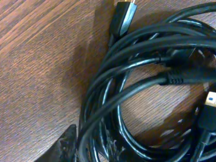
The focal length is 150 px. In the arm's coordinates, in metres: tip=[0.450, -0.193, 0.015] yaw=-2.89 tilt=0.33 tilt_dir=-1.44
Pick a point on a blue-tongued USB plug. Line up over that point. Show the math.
Blue-tongued USB plug: at (214, 102)
Going straight down, the gripper lands at: (93, 133)
Gap right in the image ≈ 0.090 m
Gap up in the image ≈ 0.017 m
Image right, in the arm's axes = (cos(yaw), sin(yaw)) = (cos(-2.89), sin(-2.89)) = (-0.969, -0.249)
Image up, in the arm's axes = (-sin(yaw), cos(yaw)) = (0.249, -0.969)
Move = gap right × image right + gap up × image up = 0.090 × (-0.969, -0.249) + 0.017 × (0.249, -0.969) = (-0.083, -0.039) m
New position = tip + move = (0.450, -0.193) + (-0.083, -0.039) = (0.367, -0.232) m
Length of the move = √((-0.083)² + (-0.039)²) = 0.092 m
Lined up to begin with (within 0.02 m)? 0.092 ≥ 0.02, so no
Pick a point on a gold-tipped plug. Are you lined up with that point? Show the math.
Gold-tipped plug: at (124, 13)
Going straight down, the gripper lands at: (93, 133)
Gap right in the image ≈ 0.020 m
Gap up in the image ≈ 0.077 m
Image right, in the arm's axes = (cos(yaw), sin(yaw)) = (cos(-2.89), sin(-2.89)) = (-0.969, -0.249)
Image up, in the arm's axes = (-sin(yaw), cos(yaw)) = (0.249, -0.969)
Move = gap right × image right + gap up × image up = 0.020 × (-0.969, -0.249) + 0.077 × (0.249, -0.969) = (0.000, -0.080) m
New position = tip + move = (0.450, -0.193) + (0.000, -0.080) = (0.450, -0.273) m
Length of the move = √(0.000² + (-0.080)²) = 0.080 m
Lined up (within 0.02 m)? 0.080 ≥ 0.02, so no
